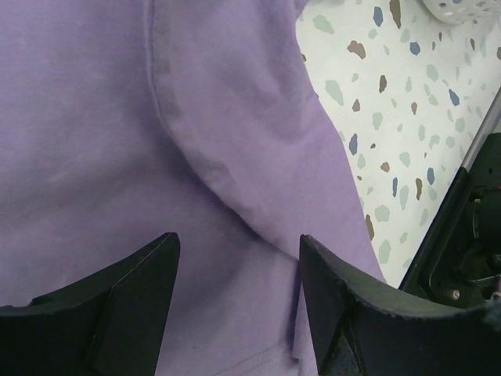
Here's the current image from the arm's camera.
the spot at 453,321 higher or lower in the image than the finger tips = lower
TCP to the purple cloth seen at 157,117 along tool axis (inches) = 2
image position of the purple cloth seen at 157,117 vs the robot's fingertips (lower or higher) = higher
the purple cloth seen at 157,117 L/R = left
